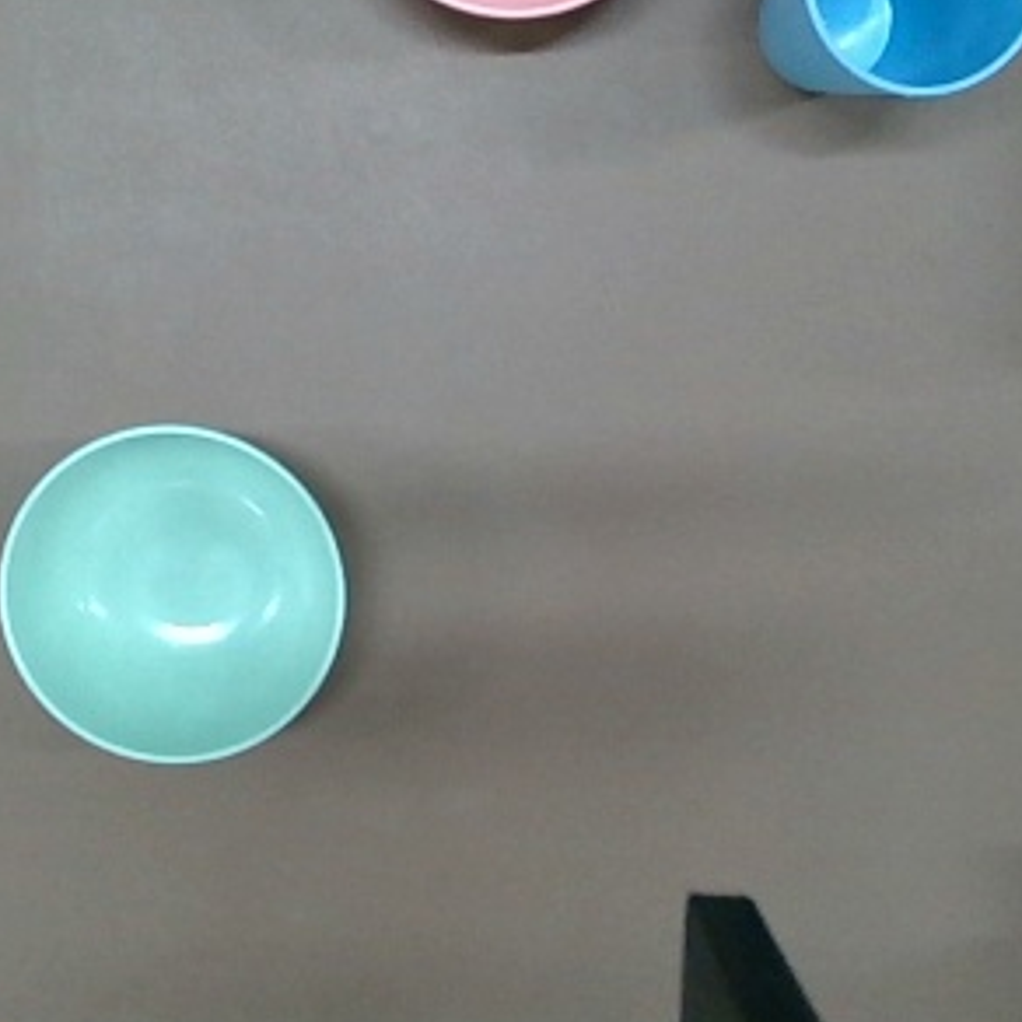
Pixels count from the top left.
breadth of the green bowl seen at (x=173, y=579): 13.5 cm.
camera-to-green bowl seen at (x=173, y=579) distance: 56.8 cm.
